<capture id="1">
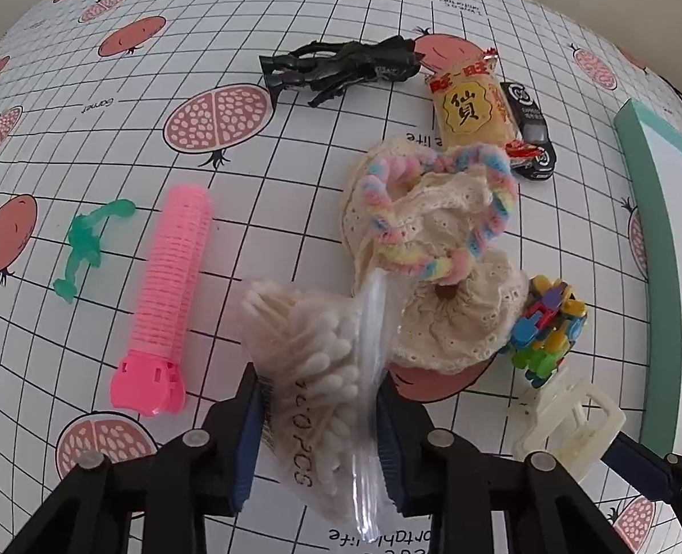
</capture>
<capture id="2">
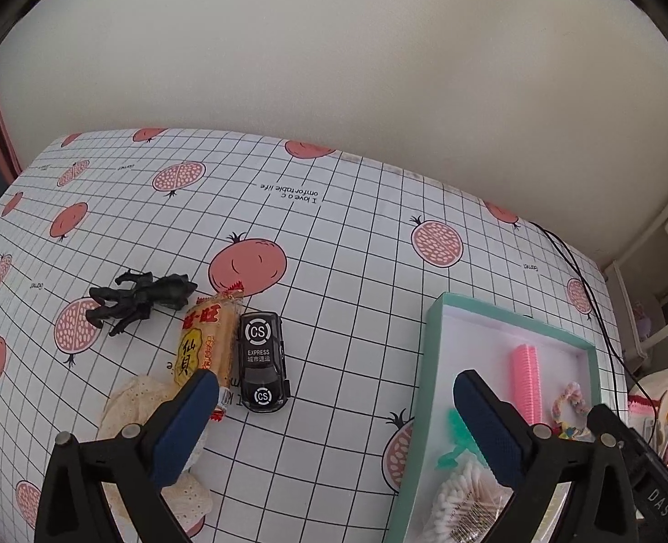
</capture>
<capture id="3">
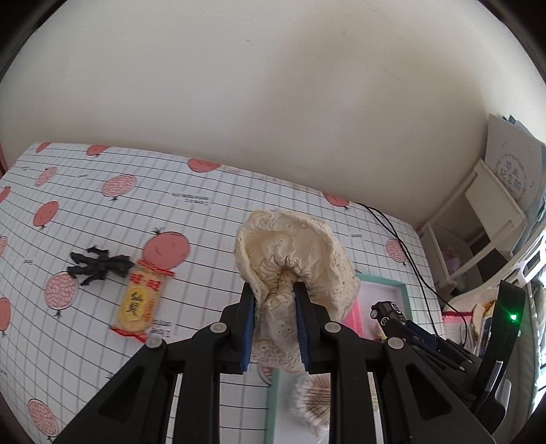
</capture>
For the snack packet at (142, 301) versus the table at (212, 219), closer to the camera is the snack packet.
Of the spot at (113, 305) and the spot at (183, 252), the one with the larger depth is the spot at (183, 252).
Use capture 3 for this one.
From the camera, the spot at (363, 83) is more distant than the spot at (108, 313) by 11.1 centimeters.
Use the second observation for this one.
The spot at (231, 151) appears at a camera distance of 34.2 centimeters.
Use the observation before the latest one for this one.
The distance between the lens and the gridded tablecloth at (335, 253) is 26.3 centimeters.
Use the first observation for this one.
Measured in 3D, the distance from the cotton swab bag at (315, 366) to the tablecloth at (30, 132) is 26.8 centimeters.
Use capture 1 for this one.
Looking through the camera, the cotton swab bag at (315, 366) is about 10.2 centimeters away.
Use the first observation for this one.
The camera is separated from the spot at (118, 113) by 17.1 centimeters.
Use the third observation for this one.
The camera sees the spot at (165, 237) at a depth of 27.8 centimeters.
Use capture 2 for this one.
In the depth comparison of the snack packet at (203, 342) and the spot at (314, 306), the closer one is the snack packet at (203, 342).
